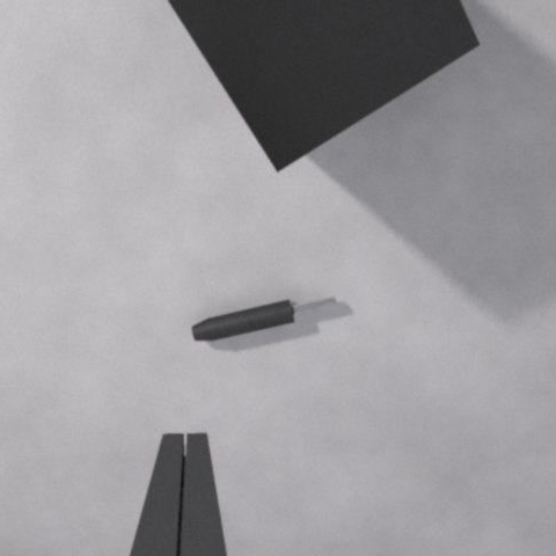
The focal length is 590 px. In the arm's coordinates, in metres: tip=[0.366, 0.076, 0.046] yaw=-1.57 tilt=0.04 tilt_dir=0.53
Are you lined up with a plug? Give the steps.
Plug: pixel (255, 319)
Where the gripper would land: (204, 224)
Gap right in the image ≈ 0.020 m
Gap up in the image ≈ -0.037 m
Image right, in the arm's axes = (cos(yaw), sin(yaw)) = (cos(-1.57), sin(-1.57)) = (0.001, -1.000)
Image up, in the arm's axes = (-sin(yaw), cos(yaw)) = (1.000, 0.001)
Move = gap right × image right + gap up × image up = 0.020 × (0.001, -1.000) + (-0.037) × (1.000, 0.001) = (-0.037, -0.020) m
Goal = tip + move = (0.366, 0.076) + (-0.037, -0.020) = (0.329, 0.056) m
Distance to move = √((-0.037)² + (-0.020)²) = 0.042 m
Lined up (within 0.02 m)? 0.042 ≥ 0.02, so no
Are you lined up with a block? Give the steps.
Block: pixel (321, 60)
Where the gripper would land: (204, 224)
Gap right in the image ≈ 0.030 m
Gap up in the image ≈ 0.067 m
Image right, in the arm's axes = (cos(yaw), sin(yaw)) = (cos(-1.57), sin(-1.57)) = (0.001, -1.000)
Image up, in the arm's axes = (-sin(yaw), cos(yaw)) = (1.000, 0.001)
Move = gap right × image right + gap up × image up = 0.030 × (0.001, -1.000) + 0.067 × (1.000, 0.001) = (0.067, -0.030) m
Goal = tip + move = (0.366, 0.076) + (0.067, -0.030) = (0.433, 0.046) m
Distance to move = √(0.067² + (-0.030)²) = 0.073 m
Lined up (within 0.02 m)? 0.073 ≥ 0.02, so no
